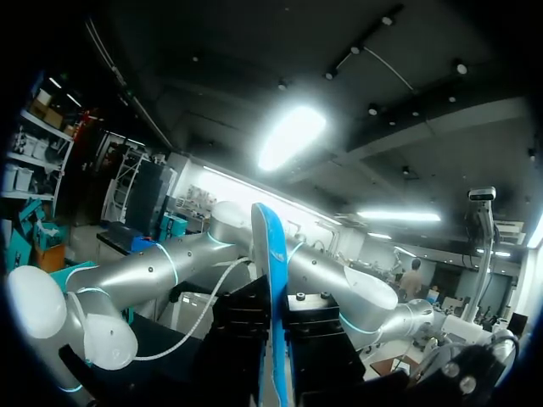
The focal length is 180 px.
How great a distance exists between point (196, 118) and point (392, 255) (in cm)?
617.3

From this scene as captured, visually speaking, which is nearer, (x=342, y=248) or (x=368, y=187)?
(x=368, y=187)

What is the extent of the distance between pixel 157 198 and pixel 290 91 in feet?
5.957

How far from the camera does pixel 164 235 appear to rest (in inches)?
63.37

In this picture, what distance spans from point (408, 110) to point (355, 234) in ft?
13.201

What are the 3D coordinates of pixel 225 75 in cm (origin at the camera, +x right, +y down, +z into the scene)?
(-63.1, -160.8, 166.0)

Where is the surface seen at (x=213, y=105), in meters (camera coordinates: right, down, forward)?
(-0.967, -1.561, 2.260)

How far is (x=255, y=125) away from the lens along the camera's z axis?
8.239ft

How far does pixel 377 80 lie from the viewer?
3.751 ft

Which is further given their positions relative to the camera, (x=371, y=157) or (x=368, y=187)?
(x=368, y=187)

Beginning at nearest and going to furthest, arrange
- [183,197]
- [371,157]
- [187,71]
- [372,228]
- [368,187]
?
[187,71], [371,157], [368,187], [183,197], [372,228]

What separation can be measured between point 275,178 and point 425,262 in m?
5.463

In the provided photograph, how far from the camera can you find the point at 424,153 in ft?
5.517

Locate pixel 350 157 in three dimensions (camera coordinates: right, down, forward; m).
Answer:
(1.014, -0.713, 2.265)

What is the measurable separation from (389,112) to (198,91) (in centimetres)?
247.0

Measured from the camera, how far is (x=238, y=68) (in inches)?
59.56

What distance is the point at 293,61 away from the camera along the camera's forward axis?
128.9 centimetres

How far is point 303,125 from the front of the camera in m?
1.683

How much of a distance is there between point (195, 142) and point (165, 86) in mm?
1778

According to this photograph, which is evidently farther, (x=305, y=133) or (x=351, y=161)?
(x=351, y=161)

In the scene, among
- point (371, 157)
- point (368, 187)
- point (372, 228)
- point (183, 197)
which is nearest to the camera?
point (371, 157)

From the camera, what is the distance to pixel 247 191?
4234 mm

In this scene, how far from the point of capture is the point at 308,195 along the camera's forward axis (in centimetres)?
442.7
